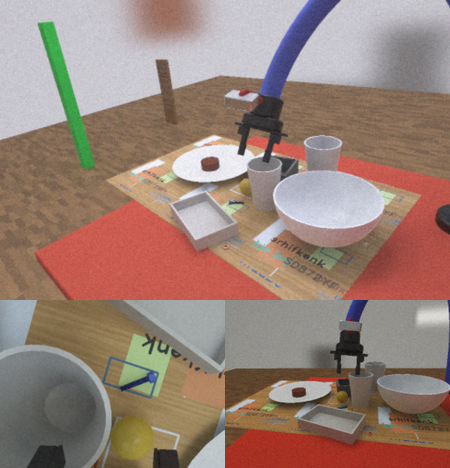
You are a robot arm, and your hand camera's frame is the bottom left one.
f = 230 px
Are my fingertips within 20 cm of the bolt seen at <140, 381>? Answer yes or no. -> Yes.
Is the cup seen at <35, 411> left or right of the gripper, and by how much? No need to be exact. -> Estimate: 7 cm left.
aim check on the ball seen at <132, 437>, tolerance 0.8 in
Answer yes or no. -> No.
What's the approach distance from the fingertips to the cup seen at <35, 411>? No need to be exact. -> 7 cm.
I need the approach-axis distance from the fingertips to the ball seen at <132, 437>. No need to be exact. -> I'd say 5 cm.
